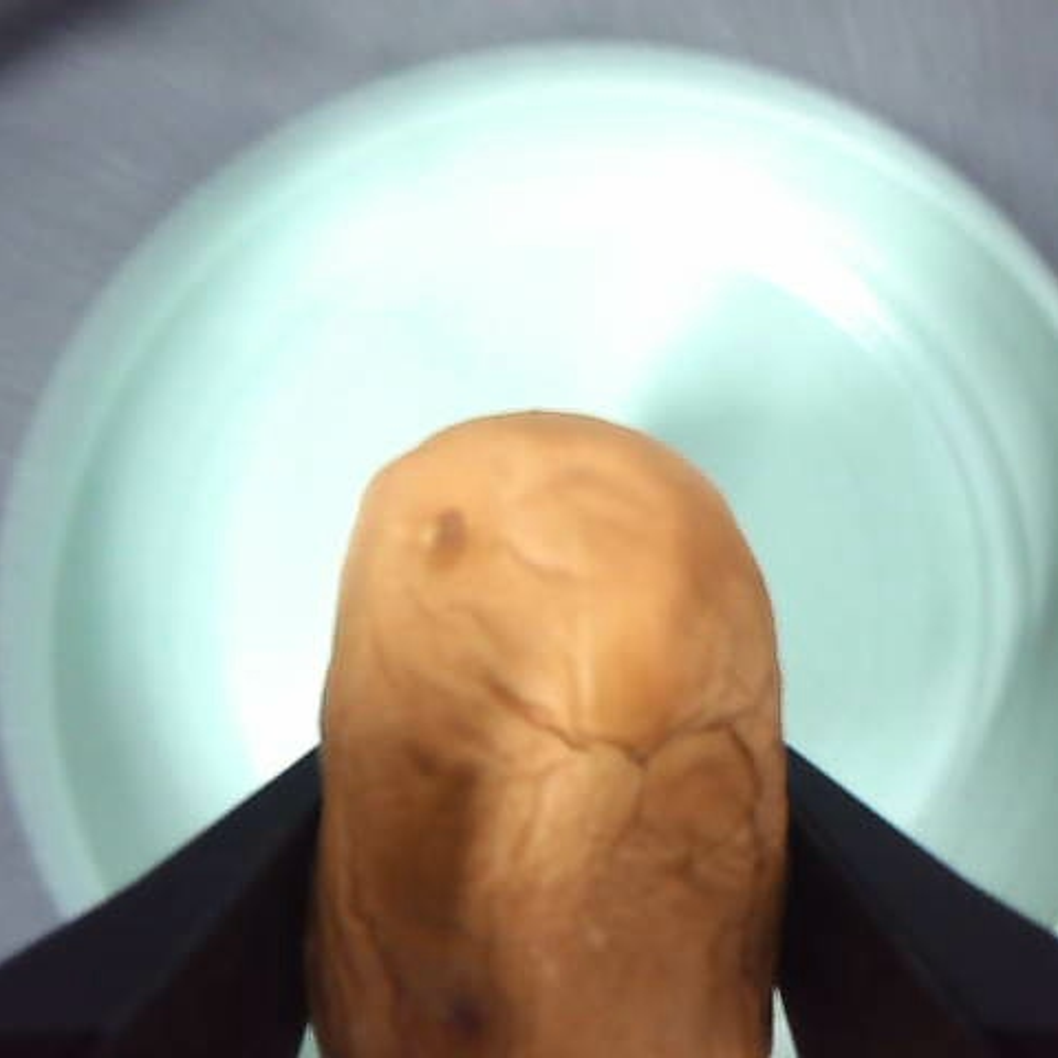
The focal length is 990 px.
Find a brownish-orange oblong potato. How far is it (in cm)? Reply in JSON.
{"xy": [552, 880], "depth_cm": 8.5}
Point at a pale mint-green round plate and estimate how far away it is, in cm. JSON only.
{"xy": [668, 243], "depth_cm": 19.6}
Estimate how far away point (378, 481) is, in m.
0.108
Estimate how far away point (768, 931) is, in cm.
9.5
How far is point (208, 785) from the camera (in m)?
0.193
